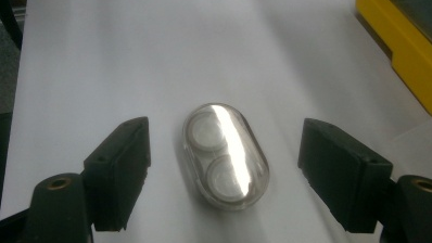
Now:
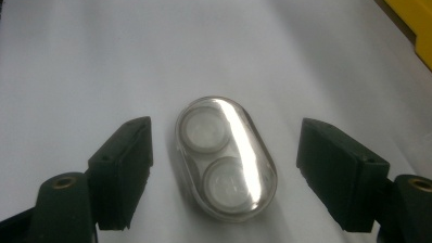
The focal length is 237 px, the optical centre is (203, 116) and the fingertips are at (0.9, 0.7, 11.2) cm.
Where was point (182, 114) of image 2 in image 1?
[189, 117]
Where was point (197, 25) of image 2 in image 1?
[199, 37]
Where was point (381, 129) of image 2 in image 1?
[360, 133]
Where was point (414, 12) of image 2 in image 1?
[390, 32]
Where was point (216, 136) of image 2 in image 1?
[217, 137]
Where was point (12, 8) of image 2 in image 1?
[34, 19]
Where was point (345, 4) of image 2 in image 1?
[332, 23]
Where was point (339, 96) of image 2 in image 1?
[325, 103]
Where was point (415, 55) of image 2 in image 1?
[391, 69]
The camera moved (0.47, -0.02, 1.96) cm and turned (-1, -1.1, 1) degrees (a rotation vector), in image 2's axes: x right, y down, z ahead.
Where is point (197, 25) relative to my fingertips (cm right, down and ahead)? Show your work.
Match in image 1: (199, 37)
Lens distortion: small
Without the rotation = (199, 37) rotated by (1, 1.1, -1) degrees = (202, 32)
Parallax in y = 32 − 25 = 7 px, too small to triangulate
Depth by eye ≈ 17.5 cm
Right of the camera = (x − centre x) × depth / focal length = (197 − 203) × 17.5 / 237 = -0.4 cm
Down from the camera = (y − centre y) × depth / focal length = (25 − 116) × 17.5 / 237 = -6.7 cm
From the fingertips = (right, down, depth) − fingertips = (-0.4, -6.7, 17.5) − (0.9, 0.7, 11.2) = (-1.3, -7.4, 6.3) cm
Would closing now pinch that exact spot? no
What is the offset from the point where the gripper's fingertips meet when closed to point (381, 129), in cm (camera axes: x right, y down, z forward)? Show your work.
Match in image 1: (360, 133)
Lens distortion: small
Without the rotation = (360, 133) rotated by (1, 1.1, -1) degrees = (367, 126)
Parallax in x = 367 − 381 = -14 px
Pixels from centre = 367 − 203 = 164 px
Depth = (focal length × move right − pixels from centre × move ahead) / parallax = (237 × 0.47 − 164 × 1.96) / (-14) = (111.39 − 321.44) / (-14) = -210.05 / (-14) = 15.0 cm
Right of the camera ≈ 11.4 cm
Down from the camera ≈ 0.9 cm
From the fingertips = (right, down, depth) − fingertips = (11.4, 0.9, 15.0) − (0.9, 0.7, 11.2) = (10.5, 0.2, 3.8) cm
Would closing now pinch that exact spot? no
